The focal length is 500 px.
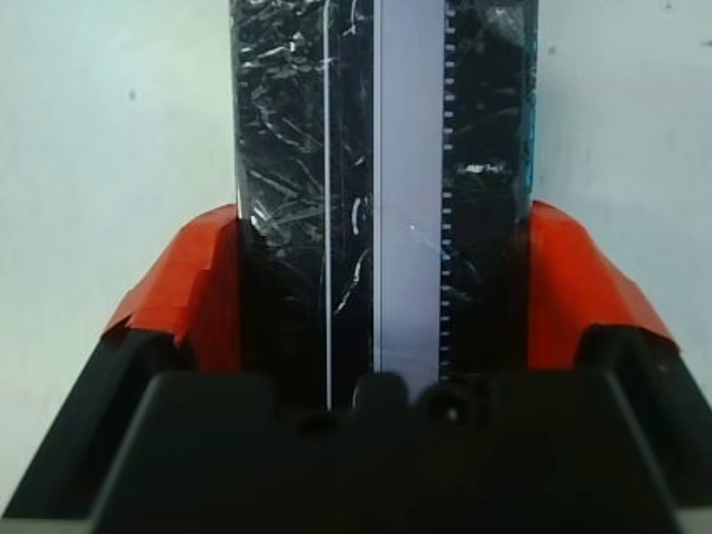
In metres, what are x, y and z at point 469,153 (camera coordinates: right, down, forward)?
(0.023, -0.023, 0.099)

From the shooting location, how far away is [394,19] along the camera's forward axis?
0.096 metres

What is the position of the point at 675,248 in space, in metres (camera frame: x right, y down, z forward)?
(0.086, -0.005, 0.131)

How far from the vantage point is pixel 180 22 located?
0.140m

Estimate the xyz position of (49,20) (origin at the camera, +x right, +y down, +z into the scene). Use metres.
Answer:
(-0.084, -0.068, 0.141)

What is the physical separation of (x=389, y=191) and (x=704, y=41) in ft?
0.357

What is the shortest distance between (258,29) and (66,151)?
7.1 centimetres

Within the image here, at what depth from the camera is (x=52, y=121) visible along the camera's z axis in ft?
0.455

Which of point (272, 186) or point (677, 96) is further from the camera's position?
point (677, 96)

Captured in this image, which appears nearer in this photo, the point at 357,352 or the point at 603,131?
the point at 357,352

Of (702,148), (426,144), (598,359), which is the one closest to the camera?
(598,359)

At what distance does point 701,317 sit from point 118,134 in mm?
163

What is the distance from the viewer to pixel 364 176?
101 mm

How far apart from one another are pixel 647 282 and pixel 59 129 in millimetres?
162

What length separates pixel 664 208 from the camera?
5.20 inches

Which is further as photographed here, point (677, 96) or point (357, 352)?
point (677, 96)

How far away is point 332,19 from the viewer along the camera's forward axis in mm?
97

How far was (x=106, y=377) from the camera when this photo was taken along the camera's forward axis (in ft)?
0.242

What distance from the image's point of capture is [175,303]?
8.5cm

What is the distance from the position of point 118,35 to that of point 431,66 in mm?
93

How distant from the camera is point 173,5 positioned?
0.460ft

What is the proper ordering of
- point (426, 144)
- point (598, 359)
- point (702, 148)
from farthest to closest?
point (702, 148) → point (426, 144) → point (598, 359)

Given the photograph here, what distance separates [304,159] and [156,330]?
4.4 cm
